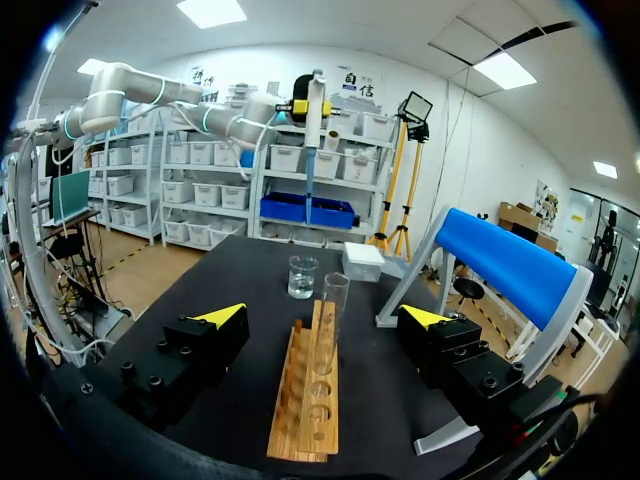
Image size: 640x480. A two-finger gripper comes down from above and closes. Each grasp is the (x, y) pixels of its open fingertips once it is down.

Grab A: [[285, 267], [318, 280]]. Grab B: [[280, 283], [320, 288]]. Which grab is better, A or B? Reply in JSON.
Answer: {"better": "A", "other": "misses"}

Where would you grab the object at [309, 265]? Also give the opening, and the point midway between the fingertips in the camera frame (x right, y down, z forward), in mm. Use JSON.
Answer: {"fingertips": [[284, 269], [320, 274]], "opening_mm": 83, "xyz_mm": [-50, 86, 472]}

